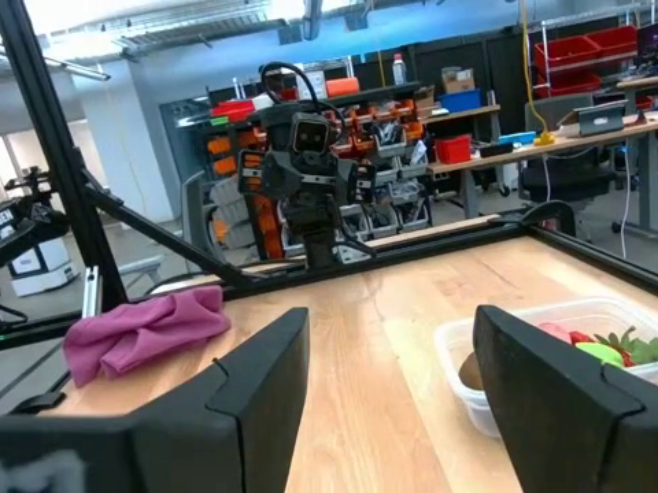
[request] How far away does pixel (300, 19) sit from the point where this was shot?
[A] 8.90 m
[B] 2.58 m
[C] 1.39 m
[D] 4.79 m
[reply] [D]
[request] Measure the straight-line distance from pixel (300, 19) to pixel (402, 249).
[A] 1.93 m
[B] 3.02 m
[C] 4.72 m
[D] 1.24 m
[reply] [C]
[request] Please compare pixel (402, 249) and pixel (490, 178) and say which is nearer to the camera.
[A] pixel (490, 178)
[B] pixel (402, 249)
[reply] [B]
